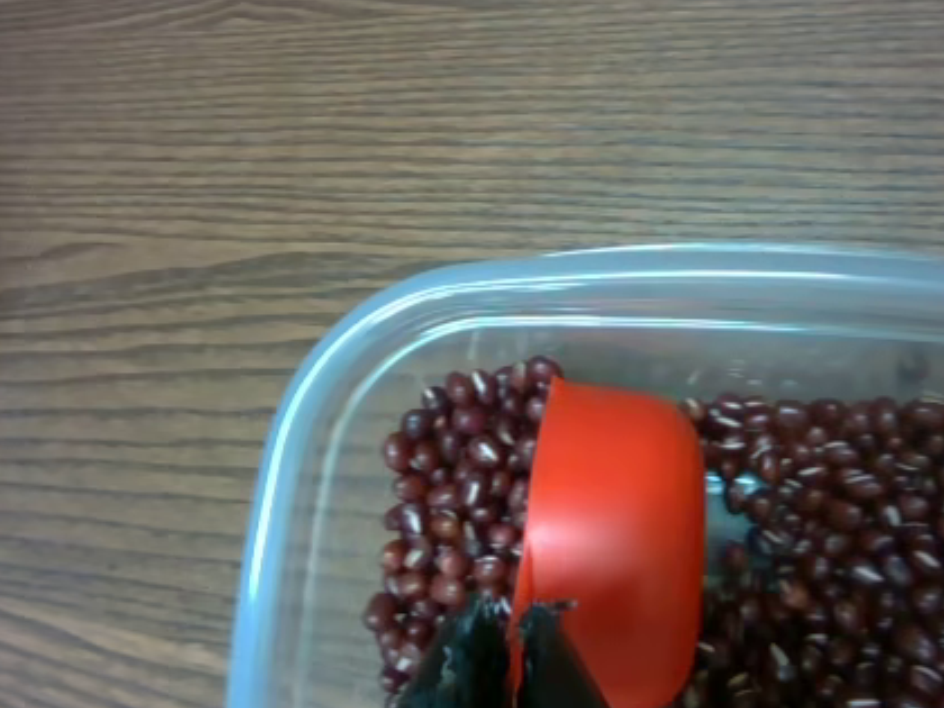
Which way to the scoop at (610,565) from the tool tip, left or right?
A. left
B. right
B
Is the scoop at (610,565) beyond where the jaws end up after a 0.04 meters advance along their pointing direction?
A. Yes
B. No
B
